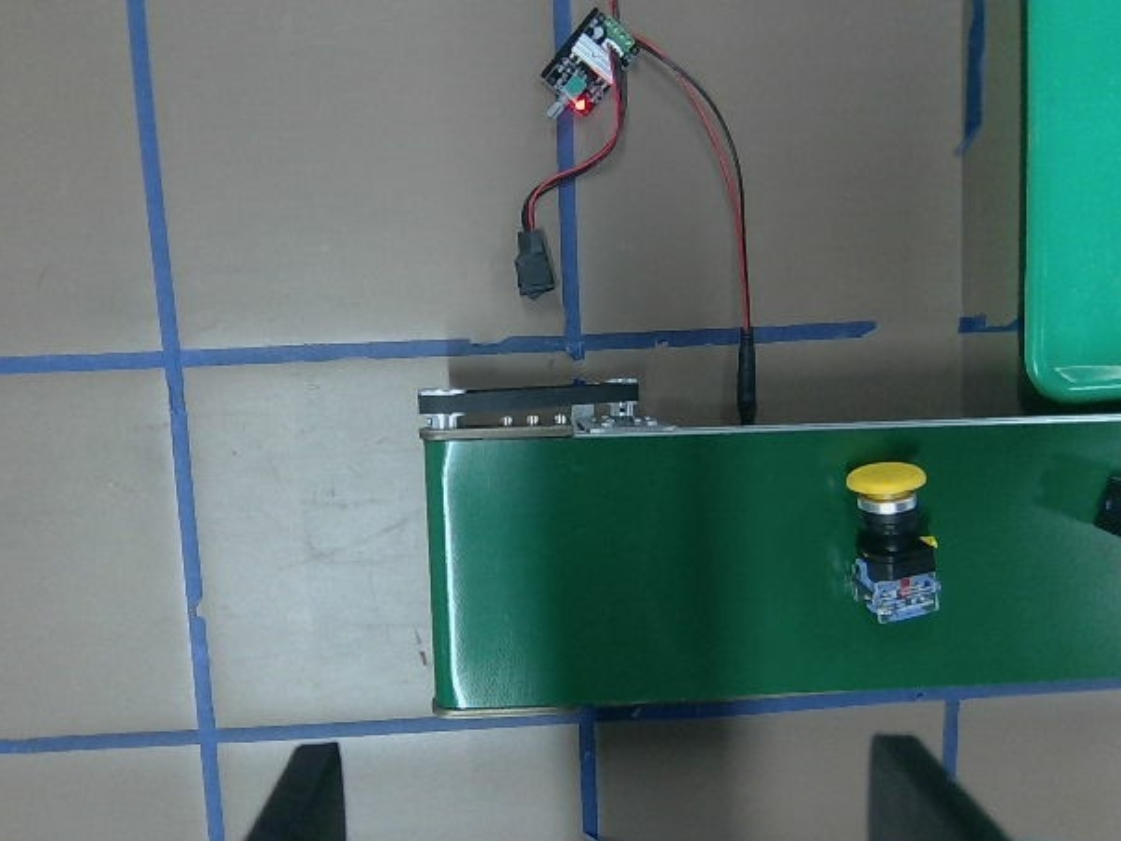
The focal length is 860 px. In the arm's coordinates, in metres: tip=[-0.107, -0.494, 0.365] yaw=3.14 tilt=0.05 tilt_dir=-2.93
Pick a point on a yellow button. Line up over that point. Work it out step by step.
Yellow button: pixel (888, 481)
Going straight down, the gripper lands at: (530, 500)
Gap right in the picture ≈ 0.188 m
Gap up in the picture ≈ 0.006 m
Picture right, in the arm's axes = (cos(yaw), sin(yaw)) = (cos(3.14), sin(3.14)) = (-1.000, 0.002)
Picture up, in the arm's axes = (-sin(yaw), cos(yaw)) = (-0.002, -1.000)
Move = gap right * picture right + gap up * picture up = 0.188 * (-1.000, 0.002) + 0.006 * (-0.002, -1.000) = (-0.188, -0.006) m
New position = tip + move = (-0.107, -0.494) + (-0.188, -0.006) = (-0.295, -0.500) m
Length of the move = sqrt((-0.188)^2 + (-0.006)^2) = 0.188 m
Lined up already (within 0.02 m)? 0.188 >= 0.02, so no
